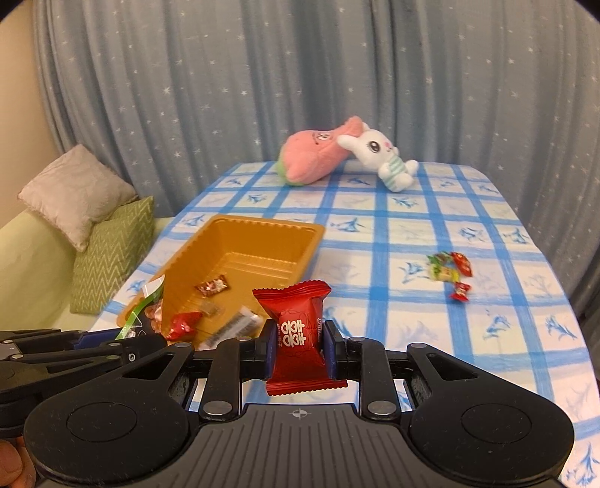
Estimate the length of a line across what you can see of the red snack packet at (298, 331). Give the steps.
Actual size ≈ 5.5 cm
Edge pixels: (292, 285), (307, 391)
Apparent size = √((307 − 292)² + (391 − 285)²) = 107 px
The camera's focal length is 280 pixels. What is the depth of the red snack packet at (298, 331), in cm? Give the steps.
Depth = focal length × actual size / apparent size = 280 × 5.5 / 107 = 14.4 cm
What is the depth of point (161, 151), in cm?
103.7
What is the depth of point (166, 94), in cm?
80.2
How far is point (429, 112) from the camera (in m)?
0.67
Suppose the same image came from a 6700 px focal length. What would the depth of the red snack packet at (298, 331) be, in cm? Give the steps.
Depth = focal length × actual size / apparent size = 6700 × 5.5 / 107 = 344.4 cm
